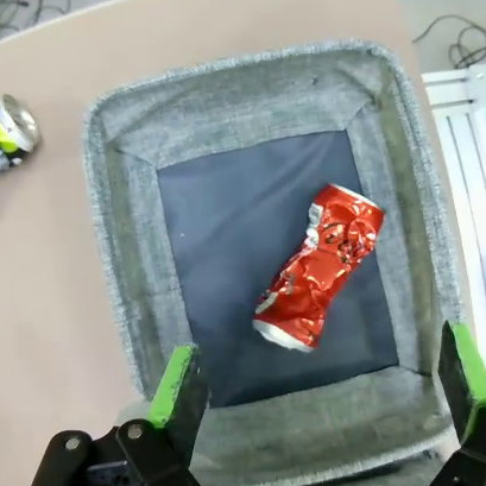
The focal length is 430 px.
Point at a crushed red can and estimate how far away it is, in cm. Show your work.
Location: (344, 219)
Edge pixels: (279, 344), (358, 195)
Span in pixels = sqrt((358 - 279)**2 + (344 - 195)**2) = 169 px
True span ~ 11.9 cm
Distance = focal length * true span / span in pixels = 430 * 11.9 / 169 = 30.3 cm
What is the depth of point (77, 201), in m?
0.35
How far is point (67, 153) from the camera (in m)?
0.35
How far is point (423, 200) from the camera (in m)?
0.27
